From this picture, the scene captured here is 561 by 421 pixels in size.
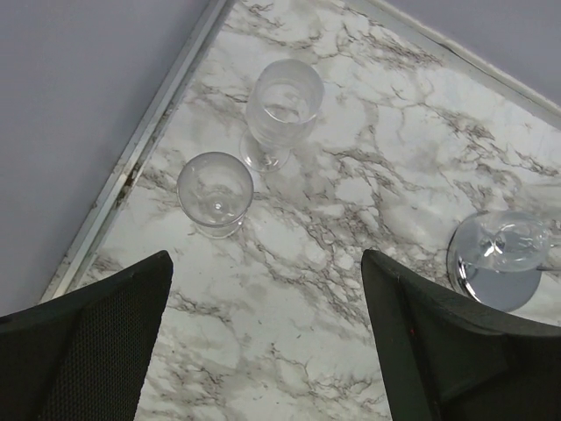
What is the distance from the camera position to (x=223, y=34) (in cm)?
46.6

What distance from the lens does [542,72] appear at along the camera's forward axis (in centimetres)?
51.8

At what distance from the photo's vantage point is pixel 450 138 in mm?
514

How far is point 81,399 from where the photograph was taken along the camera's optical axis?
0.081 m

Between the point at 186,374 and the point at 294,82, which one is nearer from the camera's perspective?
the point at 294,82

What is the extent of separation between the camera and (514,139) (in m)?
0.534

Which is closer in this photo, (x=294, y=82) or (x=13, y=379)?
(x=13, y=379)

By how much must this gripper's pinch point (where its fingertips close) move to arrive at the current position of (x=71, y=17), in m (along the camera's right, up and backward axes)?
(-0.153, 0.167, -0.107)

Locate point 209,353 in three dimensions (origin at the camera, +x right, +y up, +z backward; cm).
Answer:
(-9.4, -17.3, -42.9)

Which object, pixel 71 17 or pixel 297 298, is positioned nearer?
pixel 71 17

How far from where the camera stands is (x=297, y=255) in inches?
18.05

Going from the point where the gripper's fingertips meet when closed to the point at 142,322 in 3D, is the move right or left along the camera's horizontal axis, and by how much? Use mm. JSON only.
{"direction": "left", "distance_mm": 41}

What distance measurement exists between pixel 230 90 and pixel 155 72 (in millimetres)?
95

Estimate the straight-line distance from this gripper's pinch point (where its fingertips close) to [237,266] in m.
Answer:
0.303

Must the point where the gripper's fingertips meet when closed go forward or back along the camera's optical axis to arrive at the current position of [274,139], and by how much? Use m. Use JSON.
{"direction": "forward", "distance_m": 0.169}

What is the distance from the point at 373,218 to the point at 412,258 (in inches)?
3.14

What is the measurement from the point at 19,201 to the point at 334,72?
407 millimetres

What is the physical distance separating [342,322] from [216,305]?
0.552ft

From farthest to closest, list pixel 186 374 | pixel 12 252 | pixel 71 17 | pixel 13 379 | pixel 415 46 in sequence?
pixel 415 46
pixel 186 374
pixel 12 252
pixel 71 17
pixel 13 379

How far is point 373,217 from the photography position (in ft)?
1.580

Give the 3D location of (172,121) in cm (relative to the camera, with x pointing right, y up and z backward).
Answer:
(-14.5, 12.2, -44.6)

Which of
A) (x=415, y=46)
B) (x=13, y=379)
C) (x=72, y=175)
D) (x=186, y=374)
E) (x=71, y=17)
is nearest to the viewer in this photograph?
(x=13, y=379)

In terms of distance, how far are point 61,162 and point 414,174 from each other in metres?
0.438

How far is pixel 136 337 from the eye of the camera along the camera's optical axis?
11.0cm

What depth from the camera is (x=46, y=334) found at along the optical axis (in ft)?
0.226

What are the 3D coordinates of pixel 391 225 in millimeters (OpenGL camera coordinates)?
(152, -15, -485)
